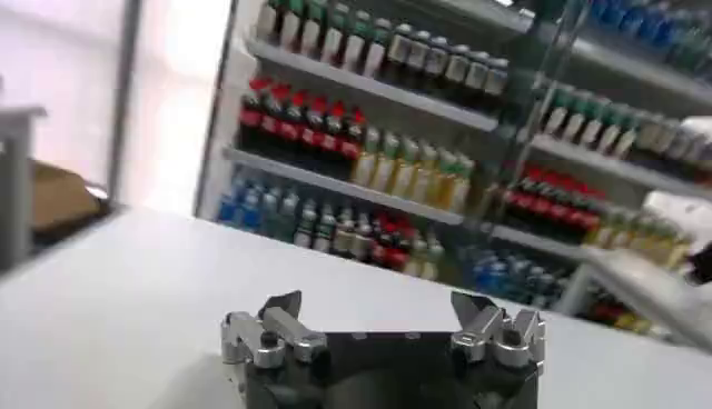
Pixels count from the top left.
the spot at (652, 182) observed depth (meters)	1.4
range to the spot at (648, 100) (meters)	1.6
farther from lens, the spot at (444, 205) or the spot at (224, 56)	spot at (444, 205)
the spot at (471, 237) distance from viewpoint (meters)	1.3
